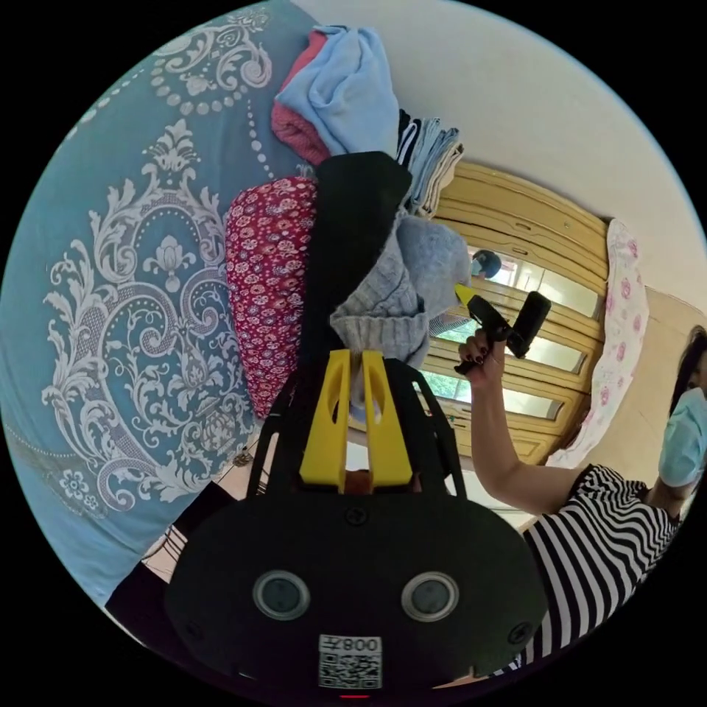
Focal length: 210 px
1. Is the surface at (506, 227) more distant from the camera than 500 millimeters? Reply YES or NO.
YES
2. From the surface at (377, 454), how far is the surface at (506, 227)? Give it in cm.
Straight line: 135.5 centimeters.
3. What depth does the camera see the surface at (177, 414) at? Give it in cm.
Looks like 22.1 centimeters.
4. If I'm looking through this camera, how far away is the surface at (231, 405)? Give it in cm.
32.9 centimeters or so.
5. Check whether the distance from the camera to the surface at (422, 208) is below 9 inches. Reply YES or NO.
NO
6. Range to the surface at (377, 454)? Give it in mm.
It's about 68 millimeters away.
